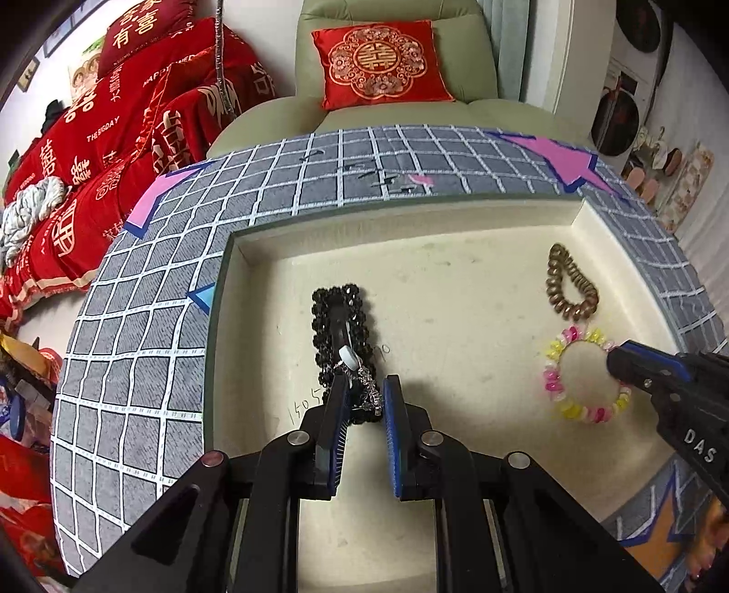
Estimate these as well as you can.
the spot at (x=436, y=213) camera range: 179 mm.
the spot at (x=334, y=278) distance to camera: 176 mm.
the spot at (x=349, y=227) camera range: 177 mm.
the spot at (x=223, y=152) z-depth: 479 mm.
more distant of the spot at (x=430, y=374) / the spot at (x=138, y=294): The spot at (x=138, y=294).
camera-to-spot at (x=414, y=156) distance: 264 mm.
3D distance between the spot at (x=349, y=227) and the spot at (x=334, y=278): 35 mm.
